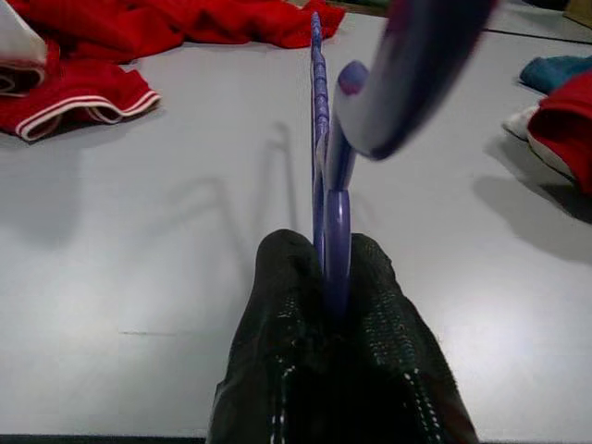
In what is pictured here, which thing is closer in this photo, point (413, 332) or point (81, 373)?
point (413, 332)

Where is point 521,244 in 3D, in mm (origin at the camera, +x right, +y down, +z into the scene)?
(150, 16, 251)

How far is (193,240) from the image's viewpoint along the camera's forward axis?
0.698 ft

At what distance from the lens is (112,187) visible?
23.8 cm

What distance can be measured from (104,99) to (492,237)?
0.289 m

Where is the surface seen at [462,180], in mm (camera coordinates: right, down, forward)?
(134, -31, 302)

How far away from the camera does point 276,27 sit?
1.554 feet

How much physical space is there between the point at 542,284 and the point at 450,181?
4.07 inches

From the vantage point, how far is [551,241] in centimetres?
25.8

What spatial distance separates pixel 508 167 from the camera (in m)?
0.328

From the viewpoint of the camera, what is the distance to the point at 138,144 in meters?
0.278

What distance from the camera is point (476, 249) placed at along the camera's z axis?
0.789 feet

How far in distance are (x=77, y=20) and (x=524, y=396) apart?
42.6 centimetres

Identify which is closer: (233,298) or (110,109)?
(233,298)

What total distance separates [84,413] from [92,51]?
0.337 m

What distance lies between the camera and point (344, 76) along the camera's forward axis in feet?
0.220

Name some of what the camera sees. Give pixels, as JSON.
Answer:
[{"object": "hanger", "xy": [319, 138]}]

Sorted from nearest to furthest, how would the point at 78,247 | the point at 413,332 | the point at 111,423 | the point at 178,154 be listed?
the point at 413,332
the point at 111,423
the point at 78,247
the point at 178,154
